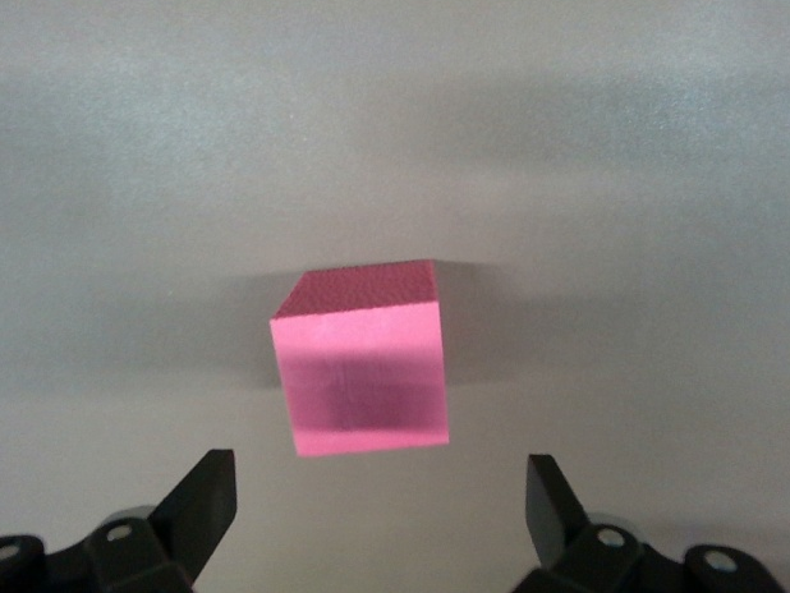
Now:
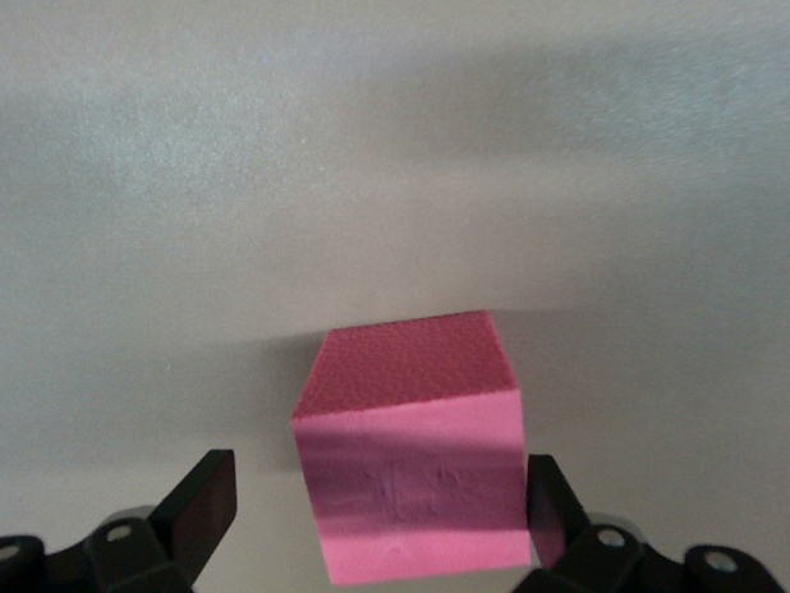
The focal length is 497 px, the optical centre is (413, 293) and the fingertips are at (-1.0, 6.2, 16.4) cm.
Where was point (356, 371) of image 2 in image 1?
[322, 293]
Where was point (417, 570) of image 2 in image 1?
[363, 446]
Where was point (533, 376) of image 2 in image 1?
[465, 318]
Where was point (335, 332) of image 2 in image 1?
[308, 273]
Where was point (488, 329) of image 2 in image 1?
[427, 270]
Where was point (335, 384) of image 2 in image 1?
[305, 300]
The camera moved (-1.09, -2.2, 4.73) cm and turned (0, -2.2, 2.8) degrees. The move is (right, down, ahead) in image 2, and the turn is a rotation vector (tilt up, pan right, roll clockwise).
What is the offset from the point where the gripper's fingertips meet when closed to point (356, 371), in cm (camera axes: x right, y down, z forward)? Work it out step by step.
Match in image 1: (322, 293)
Lens distortion: small
Without the rotation = (322, 293) rotated by (0, 2.2, -2.8) degrees = (342, 297)
Disparity in y = 297 − 371 = -74 px
Pixels from centre = 297 − 293 = 4 px
Depth = (focal length × move down − pixels from centre × move ahead) ÷ disparity = (497 × (-2.2) − 4 × 4.73) ÷ (-74) = (-1093.4 − 18.92) ÷ (-74) = -1112.32 ÷ (-74) = 15.0 cm
Right of the camera = (x − centre x) × depth ÷ focal length = (356 − 413) × 15.0 ÷ 497 = -1.7 cm
Down from the camera = (y − centre y) × depth ÷ focal length = (371 − 293) × 15.0 ÷ 497 = 2.4 cm
From the fingertips = (right, down, depth) − fingertips = (-1.7, 2.4, 15.0) − (-1.0, 6.2, 16.4) = (-0.7, -3.8, -1.4) cm
Between the fingers? no
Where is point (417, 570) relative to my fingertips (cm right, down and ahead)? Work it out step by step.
Match in image 1: (363, 446)
Lens distortion: small
Without the rotation = (363, 446) rotated by (0, 2.2, -2.8) degrees = (390, 447)
Disparity in y = 447 − 570 = -123 px
Pixels from centre = 447 − 293 = 154 px
Depth = (focal length × move down − pixels from centre × move ahead) ÷ disparity = (497 × (-2.2) − 154 × 4.73) ÷ (-123) = (-1093.4 − 728.42) ÷ (-123) = -1821.82 ÷ (-123) = 14.8 cm
Right of the camera ≈ 0.1 cm
Down from the camera ≈ 8.4 cm
From the fingertips = (right, down, depth) − fingertips = (0.1, 8.4, 14.8) − (-1.0, 6.2, 16.4) = (1.1, 2.2, -1.6) cm
Between the fingers? no
